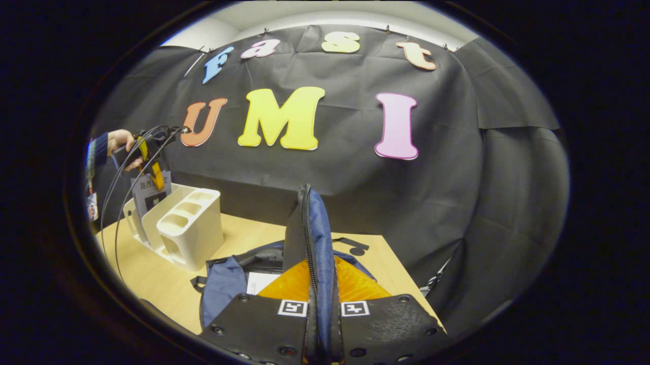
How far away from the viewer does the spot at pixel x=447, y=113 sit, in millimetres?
435 mm, roughly.
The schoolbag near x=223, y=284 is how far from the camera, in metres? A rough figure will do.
Its depth is about 0.28 m.
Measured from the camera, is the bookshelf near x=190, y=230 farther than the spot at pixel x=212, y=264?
no
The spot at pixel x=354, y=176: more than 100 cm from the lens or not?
no
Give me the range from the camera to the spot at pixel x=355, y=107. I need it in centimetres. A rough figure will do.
The depth is 52 cm.
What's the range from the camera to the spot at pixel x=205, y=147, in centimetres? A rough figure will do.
63 cm.
